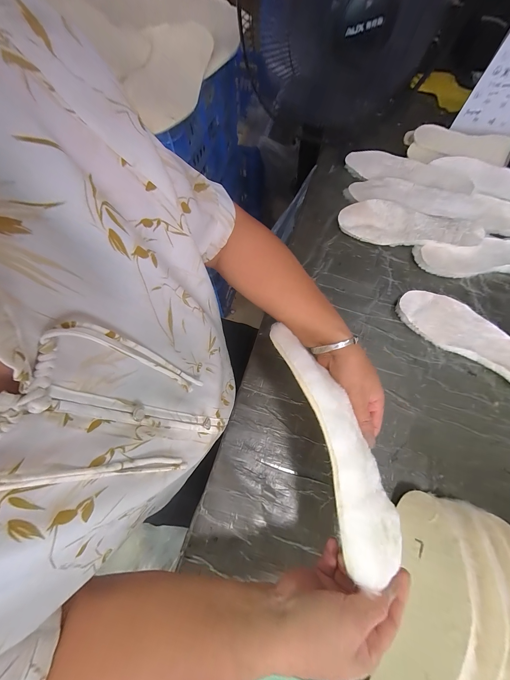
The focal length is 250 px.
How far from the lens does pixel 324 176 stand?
22.76 inches

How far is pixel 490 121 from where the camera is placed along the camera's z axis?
576 millimetres

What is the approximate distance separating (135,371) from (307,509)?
30.7 centimetres

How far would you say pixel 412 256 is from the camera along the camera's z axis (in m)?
0.50

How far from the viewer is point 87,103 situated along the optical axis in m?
0.17

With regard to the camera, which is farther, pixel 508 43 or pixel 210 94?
pixel 210 94

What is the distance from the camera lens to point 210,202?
10.60 inches

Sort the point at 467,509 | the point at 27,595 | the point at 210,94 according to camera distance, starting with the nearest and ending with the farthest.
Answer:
the point at 27,595 < the point at 467,509 < the point at 210,94

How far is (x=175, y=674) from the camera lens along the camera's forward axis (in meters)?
0.21

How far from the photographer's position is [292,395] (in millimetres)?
411

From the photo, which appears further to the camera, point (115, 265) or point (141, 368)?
point (141, 368)

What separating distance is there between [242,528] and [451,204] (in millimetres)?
716

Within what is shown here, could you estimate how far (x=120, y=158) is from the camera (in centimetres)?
19.4

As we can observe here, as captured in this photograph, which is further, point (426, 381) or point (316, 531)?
point (426, 381)

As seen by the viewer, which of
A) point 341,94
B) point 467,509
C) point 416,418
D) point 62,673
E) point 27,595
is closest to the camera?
point 27,595

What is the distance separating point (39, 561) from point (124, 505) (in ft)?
0.18

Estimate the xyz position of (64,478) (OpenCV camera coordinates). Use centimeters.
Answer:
(-12.9, 9.4, 17.8)

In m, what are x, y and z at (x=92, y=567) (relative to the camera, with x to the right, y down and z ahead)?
(-0.145, 0.204, 0.236)

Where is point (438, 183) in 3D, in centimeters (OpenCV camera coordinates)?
(40.6, -34.6, 54.1)

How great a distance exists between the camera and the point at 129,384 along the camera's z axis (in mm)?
228

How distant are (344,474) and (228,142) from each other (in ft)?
3.13

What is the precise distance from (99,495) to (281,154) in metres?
1.00

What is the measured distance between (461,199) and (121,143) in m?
0.65
